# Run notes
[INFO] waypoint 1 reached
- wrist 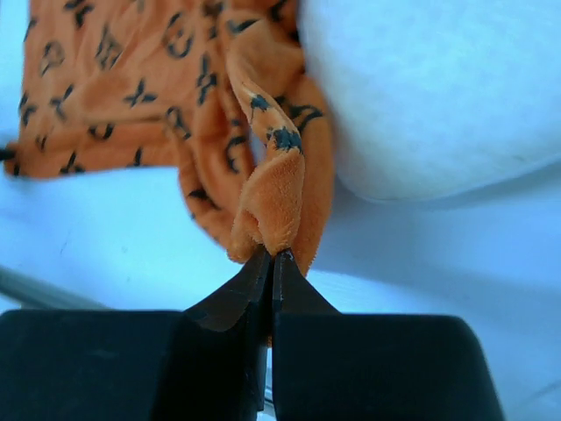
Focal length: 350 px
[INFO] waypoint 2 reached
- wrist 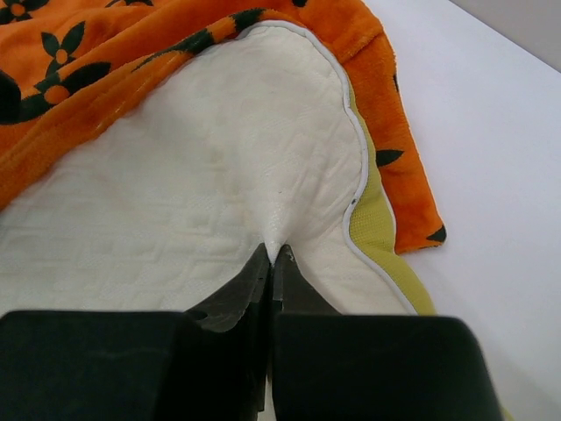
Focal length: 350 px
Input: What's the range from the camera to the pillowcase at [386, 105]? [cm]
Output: 24.6 centimeters.
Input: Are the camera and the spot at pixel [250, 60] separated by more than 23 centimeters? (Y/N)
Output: N.
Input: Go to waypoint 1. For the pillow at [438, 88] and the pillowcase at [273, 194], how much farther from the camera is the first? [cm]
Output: 8.0 centimeters.
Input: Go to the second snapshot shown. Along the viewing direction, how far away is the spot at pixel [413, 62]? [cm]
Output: 28.8 centimeters.
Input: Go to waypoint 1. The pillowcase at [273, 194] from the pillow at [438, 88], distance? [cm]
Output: 14.8 centimeters.
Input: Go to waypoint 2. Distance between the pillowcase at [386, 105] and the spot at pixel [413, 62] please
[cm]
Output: 7.4 centimeters.
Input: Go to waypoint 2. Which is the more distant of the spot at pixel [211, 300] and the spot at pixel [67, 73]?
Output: The spot at pixel [67, 73].
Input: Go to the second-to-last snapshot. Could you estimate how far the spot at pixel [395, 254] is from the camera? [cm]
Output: 31.2 centimeters.
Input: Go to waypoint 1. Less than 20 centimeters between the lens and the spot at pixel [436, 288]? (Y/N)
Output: N.
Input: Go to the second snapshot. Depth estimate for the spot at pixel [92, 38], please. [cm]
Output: 27.0 centimeters.
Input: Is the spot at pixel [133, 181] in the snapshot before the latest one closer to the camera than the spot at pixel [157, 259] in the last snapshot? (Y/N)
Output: N.
